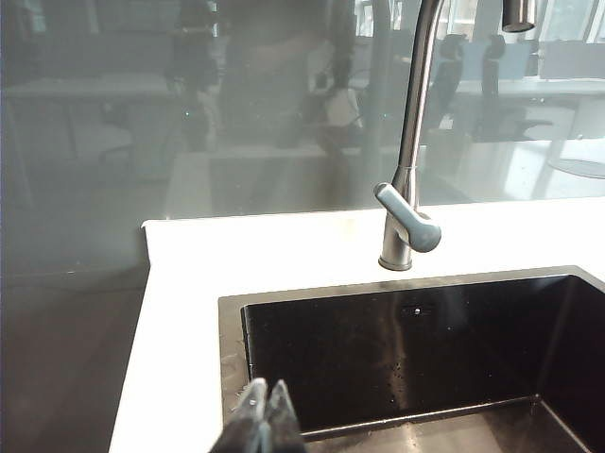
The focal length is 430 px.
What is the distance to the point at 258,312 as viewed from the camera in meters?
0.499

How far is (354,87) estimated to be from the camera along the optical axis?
58.1 cm

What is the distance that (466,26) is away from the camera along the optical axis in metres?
0.581

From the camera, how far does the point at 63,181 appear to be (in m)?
0.546

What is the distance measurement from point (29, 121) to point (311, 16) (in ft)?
1.189

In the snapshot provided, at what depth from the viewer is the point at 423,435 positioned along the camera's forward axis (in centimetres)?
58.3

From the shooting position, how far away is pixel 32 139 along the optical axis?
0.520 meters

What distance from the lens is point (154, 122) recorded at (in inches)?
21.43

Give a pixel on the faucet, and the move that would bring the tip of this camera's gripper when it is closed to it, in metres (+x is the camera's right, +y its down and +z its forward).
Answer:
[408,180], offset (0.135, -0.098, 0.453)

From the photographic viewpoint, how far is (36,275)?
0.581 meters

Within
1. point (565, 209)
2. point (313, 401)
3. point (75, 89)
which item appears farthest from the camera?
point (565, 209)

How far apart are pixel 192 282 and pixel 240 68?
0.920 ft

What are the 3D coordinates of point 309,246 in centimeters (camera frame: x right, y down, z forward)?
(-0.1, 2.9, 63.9)

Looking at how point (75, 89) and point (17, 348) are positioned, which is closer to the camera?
point (75, 89)

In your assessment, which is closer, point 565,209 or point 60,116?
point 60,116

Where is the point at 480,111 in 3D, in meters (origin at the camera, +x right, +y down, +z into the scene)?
(0.251, -0.171, 0.635)

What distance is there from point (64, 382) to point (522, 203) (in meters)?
0.768

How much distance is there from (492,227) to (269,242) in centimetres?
36.3
